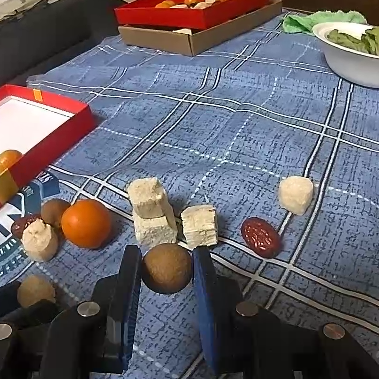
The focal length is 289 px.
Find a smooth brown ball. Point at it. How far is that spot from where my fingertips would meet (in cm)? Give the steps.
Where the fingertips would meet: pixel (167, 266), depth ≈ 12.9 cm
Smooth brown ball: pixel (167, 268), depth ≈ 11.0 cm
Ahead = object depth − fingertip depth = 11.0 − 12.9 = -1.9 cm
Right of the fingertips ≈ 0.0 cm
Down from the fingertips ≈ -0.5 cm
Total distance = √(ahead² + right² + down²) = √((-1.9)² + 0.0² + (-0.5)²) = 2.0 cm
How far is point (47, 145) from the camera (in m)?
0.276
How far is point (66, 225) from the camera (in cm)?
18.3
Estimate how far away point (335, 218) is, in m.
0.169
